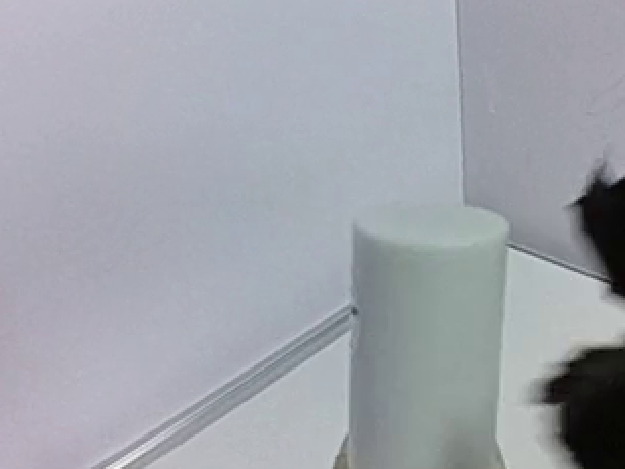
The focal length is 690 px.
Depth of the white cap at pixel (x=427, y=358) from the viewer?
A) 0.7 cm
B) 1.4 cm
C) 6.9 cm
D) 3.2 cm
C
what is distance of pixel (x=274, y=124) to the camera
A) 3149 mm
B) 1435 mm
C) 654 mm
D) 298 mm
C
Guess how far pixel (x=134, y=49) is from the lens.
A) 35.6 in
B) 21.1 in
B
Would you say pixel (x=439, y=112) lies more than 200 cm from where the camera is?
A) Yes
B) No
B
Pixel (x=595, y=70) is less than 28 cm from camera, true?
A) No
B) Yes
A
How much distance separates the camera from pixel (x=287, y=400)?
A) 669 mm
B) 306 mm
A
